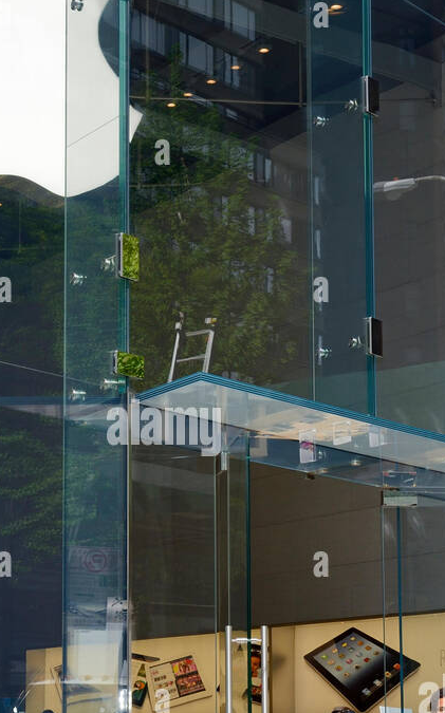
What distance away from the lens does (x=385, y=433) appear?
1061 centimetres

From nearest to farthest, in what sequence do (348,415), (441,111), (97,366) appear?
(97,366) → (348,415) → (441,111)

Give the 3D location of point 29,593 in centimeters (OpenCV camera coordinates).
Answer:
(-101, 123, 779)

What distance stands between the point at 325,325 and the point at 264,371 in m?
0.54

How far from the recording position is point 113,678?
27.0ft

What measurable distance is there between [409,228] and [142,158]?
233cm

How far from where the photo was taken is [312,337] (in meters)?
10.8

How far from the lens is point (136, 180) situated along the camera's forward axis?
10467mm

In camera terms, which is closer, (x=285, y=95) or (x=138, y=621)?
(x=138, y=621)

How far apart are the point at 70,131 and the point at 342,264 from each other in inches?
118

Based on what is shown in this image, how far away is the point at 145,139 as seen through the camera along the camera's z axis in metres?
10.4

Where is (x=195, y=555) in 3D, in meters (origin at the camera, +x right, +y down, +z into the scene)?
(-0.17, 1.24, 9.35)

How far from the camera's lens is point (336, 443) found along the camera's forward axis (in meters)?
10.7

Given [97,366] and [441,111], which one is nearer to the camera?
[97,366]

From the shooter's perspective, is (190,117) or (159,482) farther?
(190,117)

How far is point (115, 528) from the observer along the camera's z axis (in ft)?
27.8

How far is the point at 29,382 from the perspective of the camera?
26.1 feet

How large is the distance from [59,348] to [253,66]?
3.79 metres

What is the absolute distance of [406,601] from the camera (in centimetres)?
1273

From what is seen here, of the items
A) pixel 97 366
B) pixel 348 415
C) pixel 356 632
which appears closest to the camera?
pixel 97 366

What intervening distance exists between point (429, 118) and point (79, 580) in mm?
5463

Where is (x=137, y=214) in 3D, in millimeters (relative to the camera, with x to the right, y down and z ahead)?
(-589, -981, 10582)

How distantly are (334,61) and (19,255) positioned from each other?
4070mm
